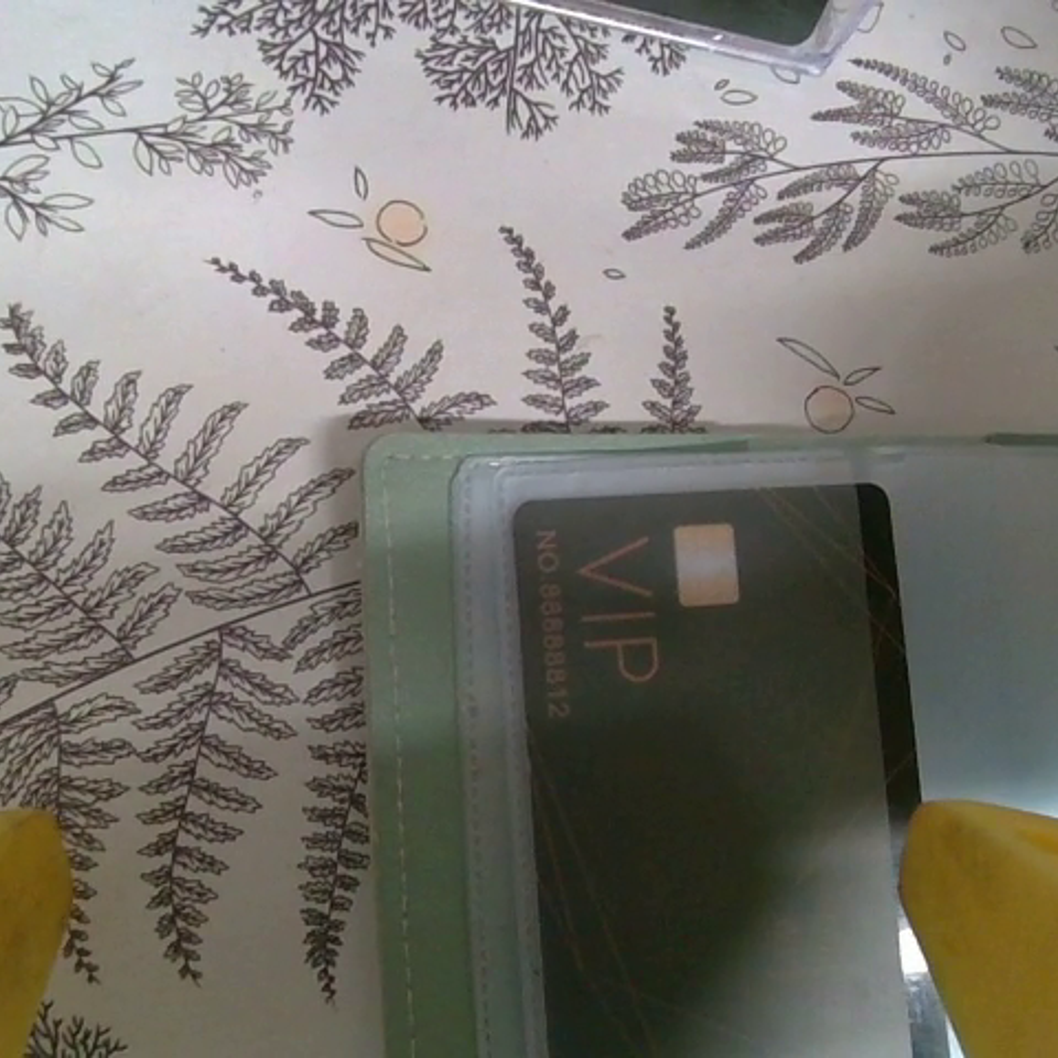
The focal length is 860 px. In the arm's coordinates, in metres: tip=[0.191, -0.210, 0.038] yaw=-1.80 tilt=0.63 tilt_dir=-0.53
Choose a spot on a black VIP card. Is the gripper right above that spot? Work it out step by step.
Black VIP card: pixel (710, 730)
Where the gripper would land: (461, 815)
Offset right in the image: about 0.034 m
Offset up in the image: about 0.010 m
Image right, in the arm's axes = (cos(yaw), sin(yaw)) = (cos(-1.80), sin(-1.80)) = (-0.227, -0.974)
Image up, in the arm's axes = (-sin(yaw), cos(yaw)) = (0.974, -0.227)
Move = offset right * image right + offset up * image up = 0.034 * (-0.227, -0.974) + 0.010 * (0.974, -0.227) = (0.002, -0.035) m
Goal = tip + move = (0.191, -0.210) + (0.002, -0.035) = (0.193, -0.245) m
Distance to move = sqrt(0.002^2 + (-0.035)^2) = 0.035 m
Lined up (within 0.02 m)? 0.035 >= 0.02, so no
